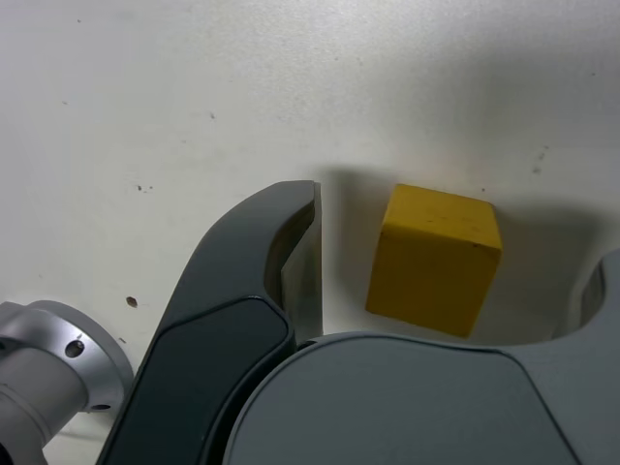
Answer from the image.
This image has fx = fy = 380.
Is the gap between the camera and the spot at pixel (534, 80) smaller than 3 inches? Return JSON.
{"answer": false}
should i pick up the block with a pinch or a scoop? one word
pinch
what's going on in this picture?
a robot gripper is open around a yellow block on a whitish surface with a few dark specks, and a silvery metal part shows at the lower left.
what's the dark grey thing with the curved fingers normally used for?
gripping and picking things up
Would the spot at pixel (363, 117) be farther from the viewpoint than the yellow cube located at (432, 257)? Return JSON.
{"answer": true}
